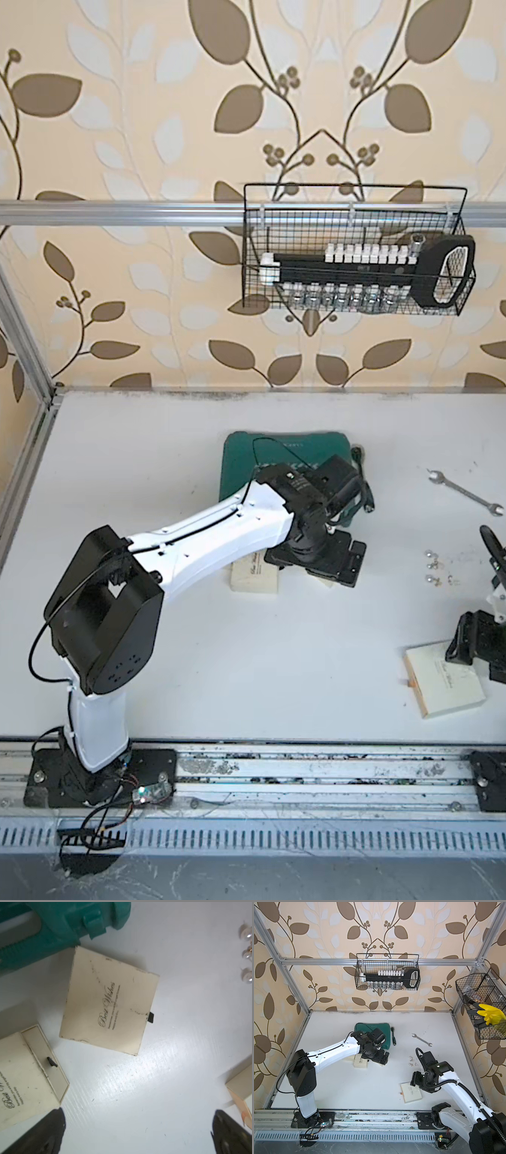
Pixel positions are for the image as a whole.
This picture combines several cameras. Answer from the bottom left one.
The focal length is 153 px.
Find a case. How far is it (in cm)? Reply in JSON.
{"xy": [109, 1001], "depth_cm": 14.0}
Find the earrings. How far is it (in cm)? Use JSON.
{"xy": [251, 955], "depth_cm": 18.2}
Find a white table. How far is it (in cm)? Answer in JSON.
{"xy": [156, 1084], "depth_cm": 20.4}
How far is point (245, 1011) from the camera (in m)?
0.201
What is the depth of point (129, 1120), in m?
0.211
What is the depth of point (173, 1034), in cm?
19.2
